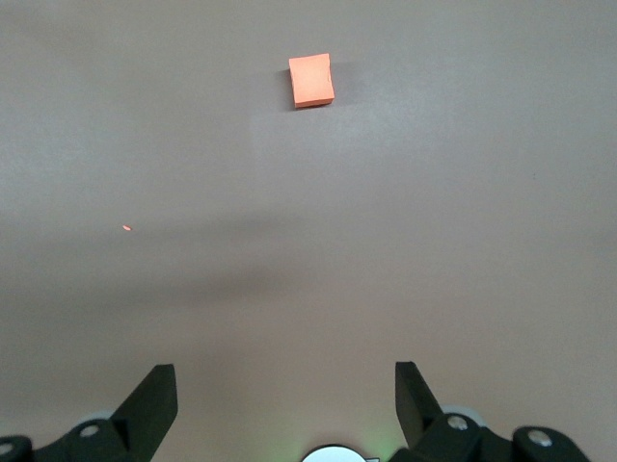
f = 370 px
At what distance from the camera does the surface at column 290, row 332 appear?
68.4 cm

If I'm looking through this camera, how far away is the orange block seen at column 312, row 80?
55.2 cm

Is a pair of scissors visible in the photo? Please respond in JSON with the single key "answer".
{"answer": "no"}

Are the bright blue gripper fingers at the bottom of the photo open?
The gripper fingers are black, not blue.

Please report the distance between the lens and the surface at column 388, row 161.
62.6 cm

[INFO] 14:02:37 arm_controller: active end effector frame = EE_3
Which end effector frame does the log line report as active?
The active end effector frame is EE_3.

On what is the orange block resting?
The orange block is resting on a plain grey surface.

